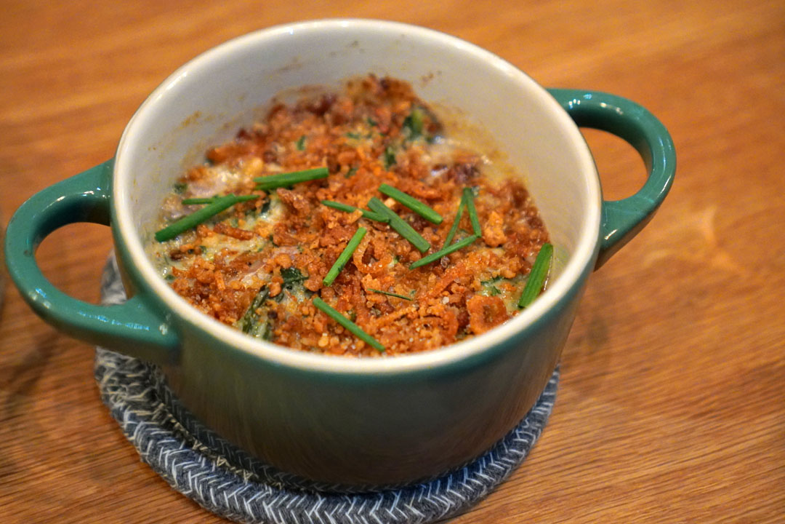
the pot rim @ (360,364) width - 9.9 cm.
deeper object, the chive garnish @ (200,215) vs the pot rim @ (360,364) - The chive garnish.
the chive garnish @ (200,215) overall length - 2.7 cm.
